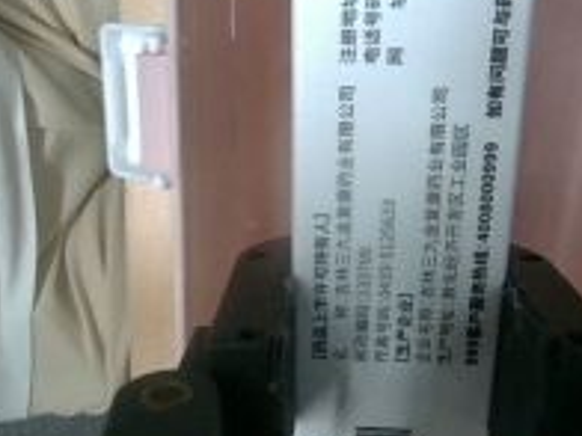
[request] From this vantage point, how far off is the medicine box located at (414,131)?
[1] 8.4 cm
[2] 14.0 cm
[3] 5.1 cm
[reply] 1
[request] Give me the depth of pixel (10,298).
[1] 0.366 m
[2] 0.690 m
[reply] 1
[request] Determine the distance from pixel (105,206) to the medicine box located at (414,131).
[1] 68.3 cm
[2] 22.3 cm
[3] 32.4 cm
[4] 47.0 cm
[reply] 3
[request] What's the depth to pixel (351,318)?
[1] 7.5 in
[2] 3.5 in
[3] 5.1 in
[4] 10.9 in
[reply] 2
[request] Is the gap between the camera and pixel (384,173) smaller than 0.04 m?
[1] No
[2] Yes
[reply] 1
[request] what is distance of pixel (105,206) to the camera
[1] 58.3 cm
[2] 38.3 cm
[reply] 2
